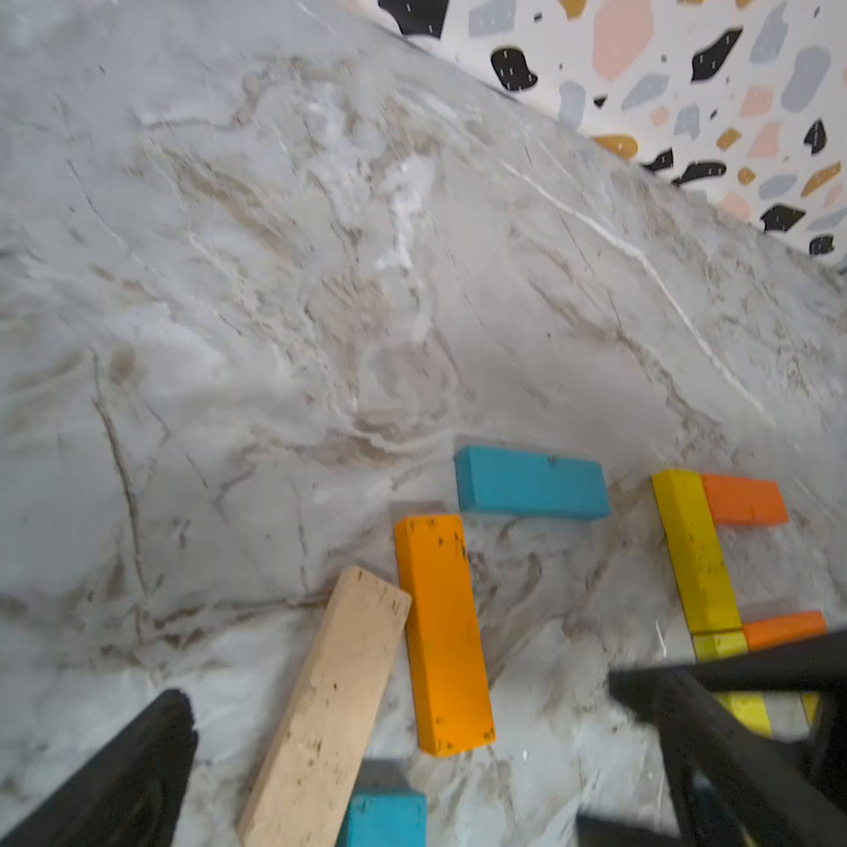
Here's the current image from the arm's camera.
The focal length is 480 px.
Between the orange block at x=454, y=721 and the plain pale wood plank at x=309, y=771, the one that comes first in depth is the plain pale wood plank.
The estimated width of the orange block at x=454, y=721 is 1.2 inches.
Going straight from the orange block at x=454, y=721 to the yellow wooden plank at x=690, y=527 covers 7.5 inches.
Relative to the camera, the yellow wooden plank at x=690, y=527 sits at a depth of 11.3 inches.
